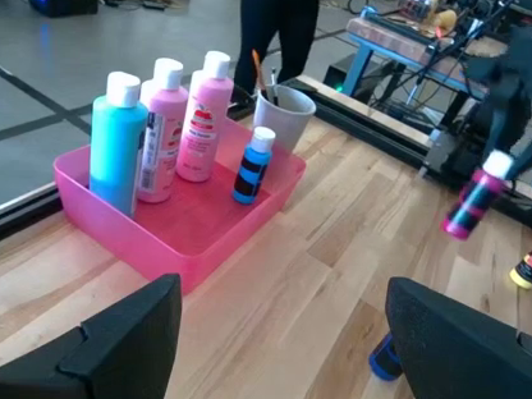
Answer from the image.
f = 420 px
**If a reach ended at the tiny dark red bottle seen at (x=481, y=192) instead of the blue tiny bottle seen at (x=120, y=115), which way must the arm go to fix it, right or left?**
left

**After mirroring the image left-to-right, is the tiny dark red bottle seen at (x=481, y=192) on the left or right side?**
left

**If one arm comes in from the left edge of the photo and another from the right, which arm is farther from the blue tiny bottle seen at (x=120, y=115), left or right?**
right

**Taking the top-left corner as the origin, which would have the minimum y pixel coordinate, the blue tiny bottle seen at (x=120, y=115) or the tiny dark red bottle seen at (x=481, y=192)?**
the blue tiny bottle

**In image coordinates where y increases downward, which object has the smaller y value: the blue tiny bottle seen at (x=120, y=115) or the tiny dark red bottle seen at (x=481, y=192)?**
the blue tiny bottle

